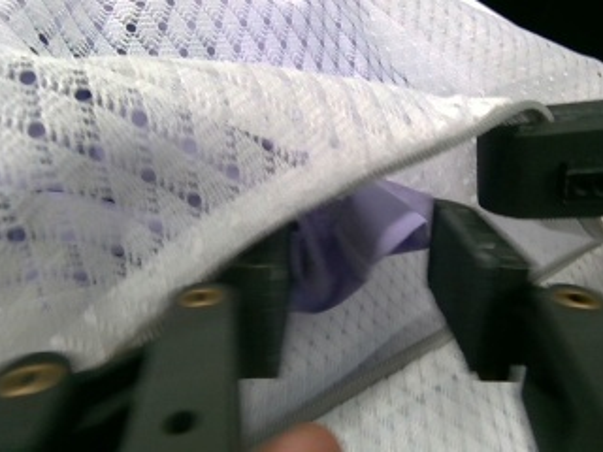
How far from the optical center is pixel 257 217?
87 millimetres

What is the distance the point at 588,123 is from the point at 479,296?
0.169 feet

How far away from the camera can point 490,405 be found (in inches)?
5.34

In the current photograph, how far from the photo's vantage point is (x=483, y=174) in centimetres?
9.1

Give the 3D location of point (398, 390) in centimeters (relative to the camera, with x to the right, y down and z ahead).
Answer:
(3.4, 5.8, 14.2)

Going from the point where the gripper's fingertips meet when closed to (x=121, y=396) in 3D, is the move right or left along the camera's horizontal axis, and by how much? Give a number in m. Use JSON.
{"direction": "left", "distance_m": 0.043}

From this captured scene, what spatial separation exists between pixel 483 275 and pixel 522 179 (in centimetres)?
3.7

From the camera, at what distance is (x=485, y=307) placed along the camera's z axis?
7.3 cm

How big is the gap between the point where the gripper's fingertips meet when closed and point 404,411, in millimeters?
70

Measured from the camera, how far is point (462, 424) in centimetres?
13.6

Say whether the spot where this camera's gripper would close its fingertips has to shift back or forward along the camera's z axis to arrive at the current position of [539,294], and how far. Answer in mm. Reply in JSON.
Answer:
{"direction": "back", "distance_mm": 41}

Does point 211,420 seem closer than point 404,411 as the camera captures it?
Yes

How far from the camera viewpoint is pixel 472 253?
78mm

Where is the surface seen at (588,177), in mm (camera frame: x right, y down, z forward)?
(67, -11, 92)

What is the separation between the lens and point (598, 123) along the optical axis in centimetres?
8.9

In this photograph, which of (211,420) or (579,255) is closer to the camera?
(211,420)

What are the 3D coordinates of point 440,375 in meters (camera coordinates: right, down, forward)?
(0.050, 0.054, 0.146)

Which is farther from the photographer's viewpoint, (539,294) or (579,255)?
(579,255)

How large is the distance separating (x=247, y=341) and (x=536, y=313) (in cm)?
5.1

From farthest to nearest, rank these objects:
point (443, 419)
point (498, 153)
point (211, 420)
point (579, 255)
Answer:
1. point (579, 255)
2. point (443, 419)
3. point (498, 153)
4. point (211, 420)

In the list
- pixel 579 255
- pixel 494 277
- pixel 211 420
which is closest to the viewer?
pixel 211 420

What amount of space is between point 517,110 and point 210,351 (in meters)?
0.086

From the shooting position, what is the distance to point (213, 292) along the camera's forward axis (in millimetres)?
75

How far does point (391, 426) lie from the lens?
0.440 ft

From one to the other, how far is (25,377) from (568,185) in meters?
0.113

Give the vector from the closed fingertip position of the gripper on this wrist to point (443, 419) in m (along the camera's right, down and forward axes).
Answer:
(0.033, 0.064, 0.026)
